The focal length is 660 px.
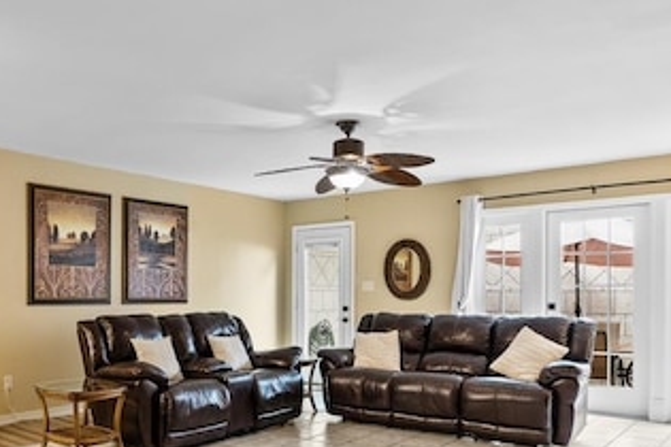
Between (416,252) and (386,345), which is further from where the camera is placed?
(416,252)

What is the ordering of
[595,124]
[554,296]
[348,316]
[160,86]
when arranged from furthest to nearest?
[348,316], [554,296], [595,124], [160,86]

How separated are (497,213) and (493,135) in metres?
1.88

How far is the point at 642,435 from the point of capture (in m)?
5.73

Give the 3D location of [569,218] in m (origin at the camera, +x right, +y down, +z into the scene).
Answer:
(2.25, -0.01, 6.97)

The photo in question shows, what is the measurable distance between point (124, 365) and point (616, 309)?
182 inches

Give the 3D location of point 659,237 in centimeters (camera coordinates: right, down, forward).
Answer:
(287, 17, 651)

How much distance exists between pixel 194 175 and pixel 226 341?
208 cm

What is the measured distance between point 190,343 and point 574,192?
13.2 ft

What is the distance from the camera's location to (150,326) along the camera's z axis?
537 centimetres

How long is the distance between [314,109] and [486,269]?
3.41m

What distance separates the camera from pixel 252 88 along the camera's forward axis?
167 inches

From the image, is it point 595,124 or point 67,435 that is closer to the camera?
point 67,435

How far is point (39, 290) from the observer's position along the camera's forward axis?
5642mm

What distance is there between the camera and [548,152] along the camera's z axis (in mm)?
6299

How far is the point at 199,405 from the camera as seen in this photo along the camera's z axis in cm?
474

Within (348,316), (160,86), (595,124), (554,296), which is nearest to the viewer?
(160,86)

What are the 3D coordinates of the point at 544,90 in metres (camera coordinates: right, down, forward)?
(1.27, -0.81, 4.51)

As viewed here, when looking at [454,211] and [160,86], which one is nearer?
[160,86]

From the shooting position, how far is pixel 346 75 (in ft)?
13.3

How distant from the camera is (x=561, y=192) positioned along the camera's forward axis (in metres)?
6.99

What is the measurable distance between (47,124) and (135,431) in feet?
8.00

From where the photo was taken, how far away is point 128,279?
6570mm
